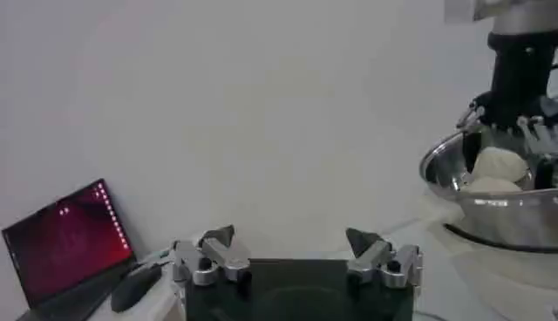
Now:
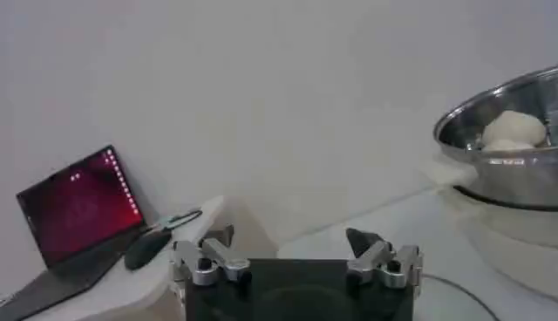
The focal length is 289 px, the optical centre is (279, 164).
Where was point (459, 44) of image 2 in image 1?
[442, 81]
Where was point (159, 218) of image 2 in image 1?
[149, 253]
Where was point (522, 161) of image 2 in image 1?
[505, 203]
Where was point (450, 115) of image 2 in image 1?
[434, 151]
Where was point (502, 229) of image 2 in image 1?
[493, 269]
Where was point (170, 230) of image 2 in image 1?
[160, 267]
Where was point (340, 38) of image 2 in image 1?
[328, 75]
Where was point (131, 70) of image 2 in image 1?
[124, 105]
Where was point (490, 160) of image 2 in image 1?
[475, 201]
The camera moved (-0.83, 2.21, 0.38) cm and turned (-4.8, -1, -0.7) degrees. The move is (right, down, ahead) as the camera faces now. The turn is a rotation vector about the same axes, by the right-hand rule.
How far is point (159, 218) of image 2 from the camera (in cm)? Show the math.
Match in image 1: (149, 253)
Lens distortion: small
Corrected for the turn = (149, 253) rotated by (4.8, 1, 0.7) degrees = (157, 225)
Parallax in y = 225 - 218 = 7 px, too small to triangulate
Estimated depth ~ 83.9 cm
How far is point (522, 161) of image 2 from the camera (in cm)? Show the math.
Match in image 1: (505, 203)
Lens distortion: small
Corrected for the turn = (505, 203) rotated by (4.8, 1, 0.7) degrees = (511, 182)
Parallax in y = 182 - 161 = 21 px
Pixels from centre = 182 - 164 = 18 px
Depth = (focal length * move down - pixels from centre * move ahead) / parallax = (289 * 2.21 - 18 * 0.38) / 21 = (638.69 - 6.84) / 21 = 631.85 / 21 = 30.1 cm
